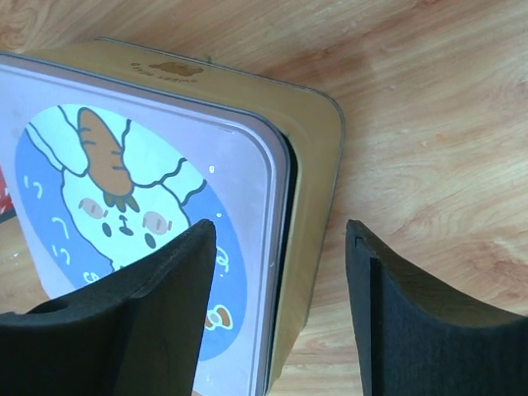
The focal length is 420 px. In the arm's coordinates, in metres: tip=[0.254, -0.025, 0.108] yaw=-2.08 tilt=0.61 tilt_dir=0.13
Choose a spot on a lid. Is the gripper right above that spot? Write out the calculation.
Lid: pixel (131, 161)
Spot straight below the gripper: (353, 149)
Error right in the picture ~ -0.091 m
Error up in the picture ~ 0.003 m
Picture right, in the arm's axes = (cos(yaw), sin(yaw)) = (cos(-2.08), sin(-2.08)) = (-0.487, -0.873)
Picture up, in the arm's axes = (-sin(yaw), cos(yaw)) = (0.873, -0.487)
Move = error right * picture right + error up * picture up = -0.091 * (-0.487, -0.873) + 0.003 * (0.873, -0.487) = (0.047, 0.078) m
Goal = tip + move = (0.254, -0.025) + (0.047, 0.078) = (0.301, 0.053) m
Length of the move = sqrt(0.047**2 + 0.078**2) = 0.091 m
Lined up (within 0.02 m)? 0.091 >= 0.02, so no
